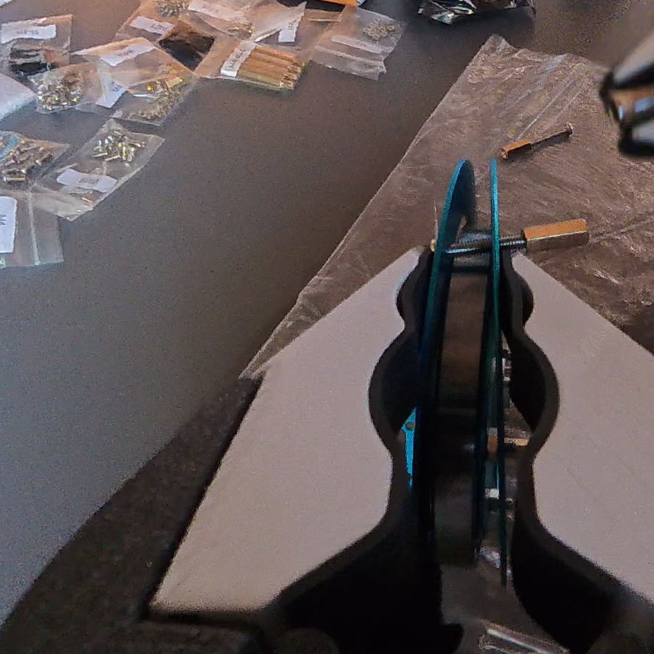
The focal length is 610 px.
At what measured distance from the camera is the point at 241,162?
33.1 cm

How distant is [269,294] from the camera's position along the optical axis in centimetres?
28.2

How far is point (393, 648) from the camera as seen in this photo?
7.69 inches

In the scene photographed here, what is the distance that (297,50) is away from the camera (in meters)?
0.375

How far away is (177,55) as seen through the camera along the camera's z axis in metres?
0.385

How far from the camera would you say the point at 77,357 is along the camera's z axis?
28.2cm

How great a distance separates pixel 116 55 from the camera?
0.376 metres

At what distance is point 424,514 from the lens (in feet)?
0.376
